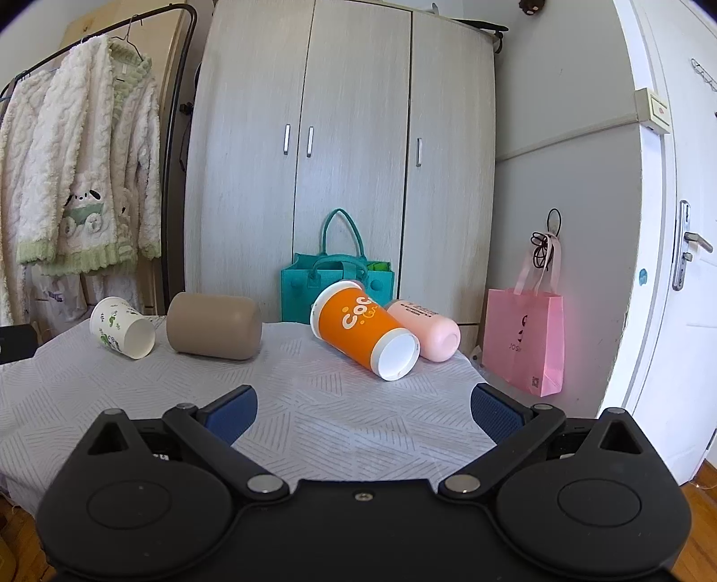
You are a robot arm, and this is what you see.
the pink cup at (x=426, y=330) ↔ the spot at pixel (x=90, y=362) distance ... 42.3 cm
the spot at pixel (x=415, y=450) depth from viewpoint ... 24.1 cm
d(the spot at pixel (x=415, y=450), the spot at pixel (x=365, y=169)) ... 91.7 cm
